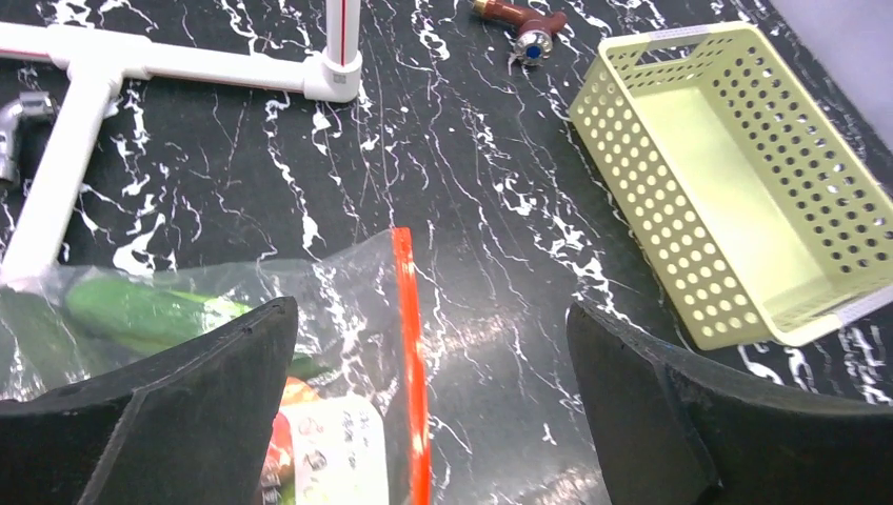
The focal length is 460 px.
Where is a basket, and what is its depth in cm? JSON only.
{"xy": [754, 204], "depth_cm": 48.0}
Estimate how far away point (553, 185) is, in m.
0.44
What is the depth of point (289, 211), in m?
0.37
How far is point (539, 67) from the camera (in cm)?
49.6
